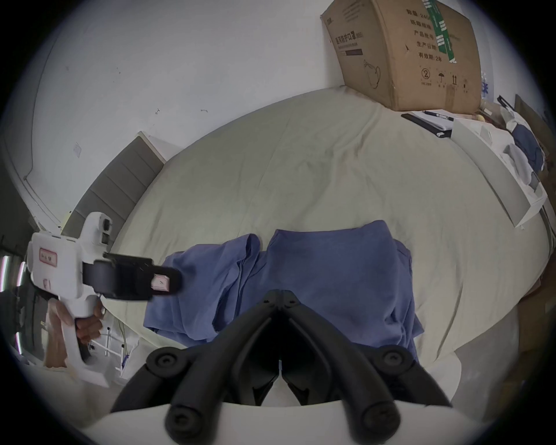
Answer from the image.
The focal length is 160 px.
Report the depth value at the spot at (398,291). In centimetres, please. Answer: Somewhere near 12.6 centimetres.
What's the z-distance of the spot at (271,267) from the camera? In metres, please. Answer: I'd say 0.207 metres.
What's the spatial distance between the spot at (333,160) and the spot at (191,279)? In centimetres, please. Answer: Estimated: 34.5 centimetres.
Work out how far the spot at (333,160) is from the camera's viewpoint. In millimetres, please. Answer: I'd estimate 309 millimetres.
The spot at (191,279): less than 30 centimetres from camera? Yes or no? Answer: Yes
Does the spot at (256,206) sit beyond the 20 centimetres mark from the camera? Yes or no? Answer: Yes
